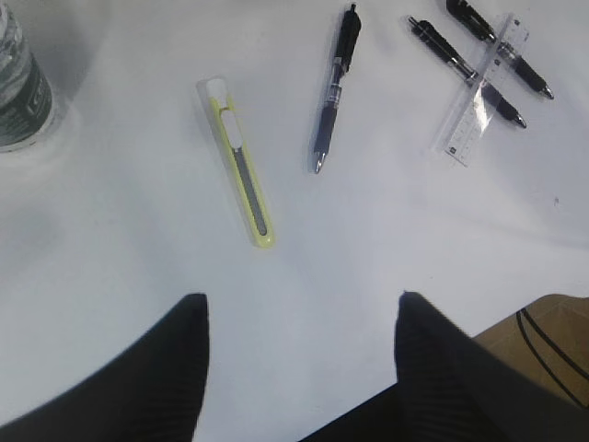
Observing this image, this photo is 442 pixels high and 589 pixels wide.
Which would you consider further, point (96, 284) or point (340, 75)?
point (340, 75)

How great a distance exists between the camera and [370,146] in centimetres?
37.5

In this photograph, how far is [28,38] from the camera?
30.3 cm

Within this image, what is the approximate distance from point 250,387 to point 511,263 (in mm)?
250

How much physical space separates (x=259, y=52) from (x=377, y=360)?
25.6cm

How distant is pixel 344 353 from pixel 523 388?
0.925 ft

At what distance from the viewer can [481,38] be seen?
42.3 cm

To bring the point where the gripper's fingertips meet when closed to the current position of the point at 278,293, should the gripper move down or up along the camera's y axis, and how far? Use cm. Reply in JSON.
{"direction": "down", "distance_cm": 3.3}

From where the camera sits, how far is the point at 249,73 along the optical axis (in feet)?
1.145

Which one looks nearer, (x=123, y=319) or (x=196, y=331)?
(x=196, y=331)

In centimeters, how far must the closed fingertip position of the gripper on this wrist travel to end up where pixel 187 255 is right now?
21.2

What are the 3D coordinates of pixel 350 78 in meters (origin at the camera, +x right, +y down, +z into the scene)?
(0.045, -0.105, 0.377)

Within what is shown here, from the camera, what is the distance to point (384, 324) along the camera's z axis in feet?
1.177

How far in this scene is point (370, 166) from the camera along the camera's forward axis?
372mm

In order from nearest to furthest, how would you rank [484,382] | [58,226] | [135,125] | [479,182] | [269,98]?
1. [484,382]
2. [58,226]
3. [135,125]
4. [269,98]
5. [479,182]

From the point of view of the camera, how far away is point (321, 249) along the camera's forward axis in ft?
1.148

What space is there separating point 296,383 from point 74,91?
25.6cm

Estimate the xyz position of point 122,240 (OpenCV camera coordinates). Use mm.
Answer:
(-116, 24, 306)

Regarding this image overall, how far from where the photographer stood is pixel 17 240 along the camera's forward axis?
287 mm

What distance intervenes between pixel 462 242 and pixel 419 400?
12.28 inches

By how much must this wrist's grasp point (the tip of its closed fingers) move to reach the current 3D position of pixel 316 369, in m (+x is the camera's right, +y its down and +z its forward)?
(0.013, 0.090, 0.217)

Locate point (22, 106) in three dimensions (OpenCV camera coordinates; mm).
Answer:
(-141, -51, 236)

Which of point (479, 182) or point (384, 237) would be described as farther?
point (479, 182)

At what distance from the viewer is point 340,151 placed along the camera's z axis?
1.198 feet

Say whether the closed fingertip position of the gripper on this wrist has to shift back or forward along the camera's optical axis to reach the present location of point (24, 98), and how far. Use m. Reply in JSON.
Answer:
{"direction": "forward", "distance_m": 0.113}

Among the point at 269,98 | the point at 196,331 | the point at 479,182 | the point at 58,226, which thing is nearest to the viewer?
the point at 196,331

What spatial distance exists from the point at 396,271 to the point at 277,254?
10.1 cm
